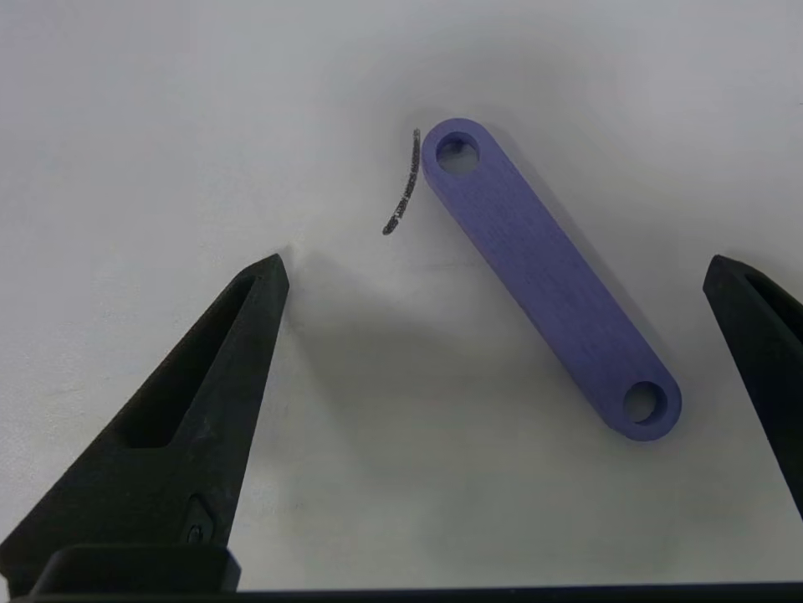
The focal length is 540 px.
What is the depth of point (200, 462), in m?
0.08
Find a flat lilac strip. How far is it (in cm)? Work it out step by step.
Pixel: (548, 276)
Opposite edges: (435, 125), (665, 435)
Apparent size = sqrt((665 - 435)^2 + (435 - 125)^2) = 386 px
Real size ≈ 8.8 cm
Distance from the camera = focal length * real size / apparent size = 540 * 8.8 / 386 = 12.3 cm
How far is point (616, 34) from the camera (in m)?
0.14
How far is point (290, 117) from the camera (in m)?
0.14
